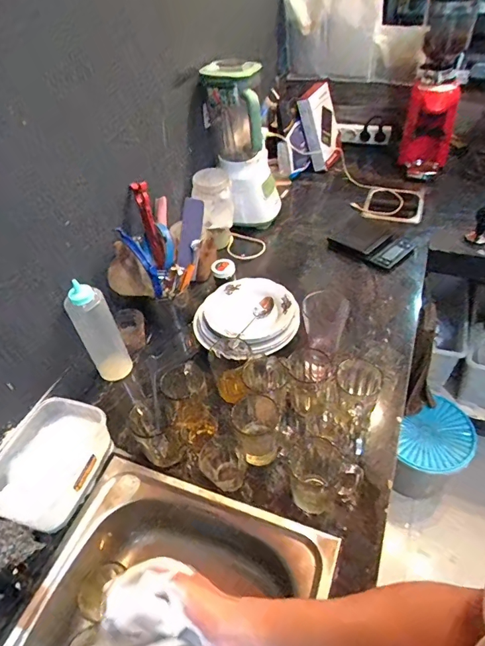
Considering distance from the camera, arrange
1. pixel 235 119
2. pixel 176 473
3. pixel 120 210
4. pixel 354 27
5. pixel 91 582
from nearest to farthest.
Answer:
pixel 91 582 < pixel 176 473 < pixel 120 210 < pixel 235 119 < pixel 354 27

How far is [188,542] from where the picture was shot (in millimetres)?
715

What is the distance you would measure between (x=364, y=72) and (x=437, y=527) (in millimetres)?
1532

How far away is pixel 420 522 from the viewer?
1488 mm

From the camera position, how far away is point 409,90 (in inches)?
45.79

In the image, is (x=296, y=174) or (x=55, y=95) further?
(x=296, y=174)

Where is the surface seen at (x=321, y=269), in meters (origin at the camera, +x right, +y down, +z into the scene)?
(0.201, -0.135, 1.069)

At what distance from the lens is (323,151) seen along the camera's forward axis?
1.365 m

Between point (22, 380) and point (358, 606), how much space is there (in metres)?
0.591

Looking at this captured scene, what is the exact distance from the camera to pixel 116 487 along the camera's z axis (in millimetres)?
704

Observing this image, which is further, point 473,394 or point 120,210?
point 473,394

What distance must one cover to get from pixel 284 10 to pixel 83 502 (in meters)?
1.489

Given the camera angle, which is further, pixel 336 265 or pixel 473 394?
pixel 473 394

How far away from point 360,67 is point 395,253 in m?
0.679

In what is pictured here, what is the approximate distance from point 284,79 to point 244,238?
0.701 m

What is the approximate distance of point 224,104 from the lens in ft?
3.256

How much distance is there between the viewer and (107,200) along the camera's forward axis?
2.674ft

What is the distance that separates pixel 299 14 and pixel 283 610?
155.9cm

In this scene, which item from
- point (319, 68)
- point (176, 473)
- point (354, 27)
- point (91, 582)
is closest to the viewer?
point (91, 582)

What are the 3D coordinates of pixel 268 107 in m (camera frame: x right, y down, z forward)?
(0.084, -0.711, 1.390)

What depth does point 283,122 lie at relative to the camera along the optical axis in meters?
1.351

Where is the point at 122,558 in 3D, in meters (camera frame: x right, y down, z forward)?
(-0.200, 0.392, 0.702)

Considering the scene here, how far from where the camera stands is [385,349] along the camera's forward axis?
34.35 inches
